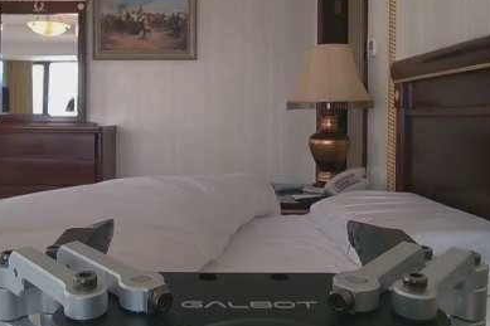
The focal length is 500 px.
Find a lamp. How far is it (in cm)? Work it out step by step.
Pixel: (330, 84)
Endpoints: (311, 49), (347, 151)
Span in the image = √((347 - 311)² + (151 - 49)²) = 108 px
True span ≈ 54.8 cm
Depth = focal length · true span / span in the image = 500 · 54.8 / 108 = 253.7 cm
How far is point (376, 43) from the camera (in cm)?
246.9
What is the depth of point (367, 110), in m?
2.62
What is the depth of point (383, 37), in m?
2.36
